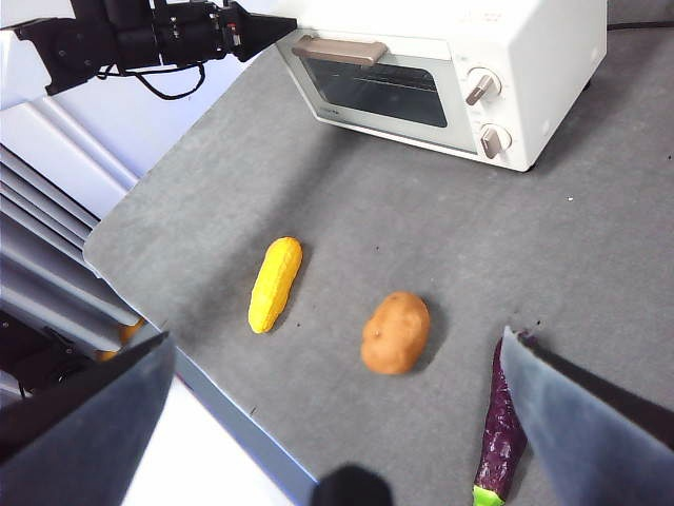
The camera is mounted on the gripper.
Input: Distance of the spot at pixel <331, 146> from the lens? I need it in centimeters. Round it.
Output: 75 cm.
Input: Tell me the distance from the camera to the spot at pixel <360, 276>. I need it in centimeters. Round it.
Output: 60 cm.
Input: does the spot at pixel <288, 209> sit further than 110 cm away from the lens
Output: No.
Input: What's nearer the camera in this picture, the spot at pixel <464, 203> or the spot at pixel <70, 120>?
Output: The spot at pixel <464, 203>.
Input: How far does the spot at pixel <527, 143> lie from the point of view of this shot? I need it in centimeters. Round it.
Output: 52 cm.
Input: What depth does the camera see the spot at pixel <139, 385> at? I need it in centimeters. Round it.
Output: 10 cm.
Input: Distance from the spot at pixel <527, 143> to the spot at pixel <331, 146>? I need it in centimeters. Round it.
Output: 33 cm.
